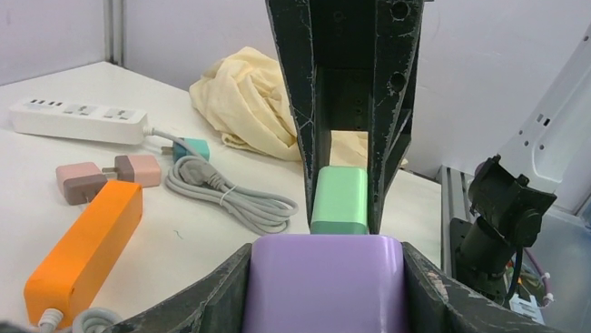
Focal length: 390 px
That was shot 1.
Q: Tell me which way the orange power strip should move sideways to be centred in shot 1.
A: right
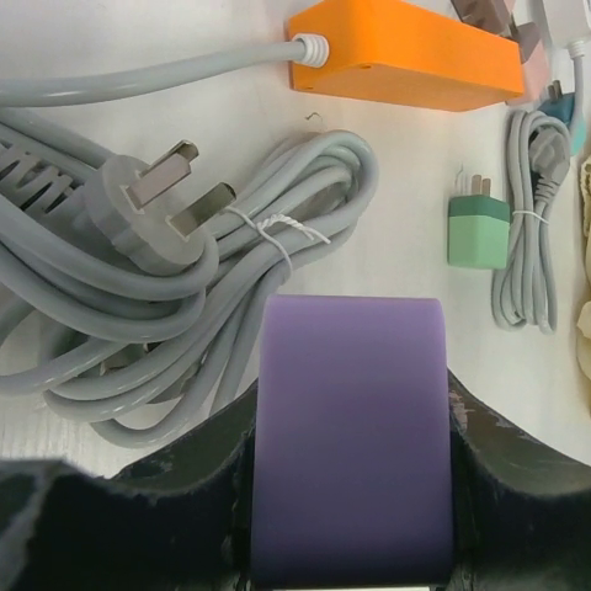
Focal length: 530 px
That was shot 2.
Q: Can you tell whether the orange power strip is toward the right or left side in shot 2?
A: right
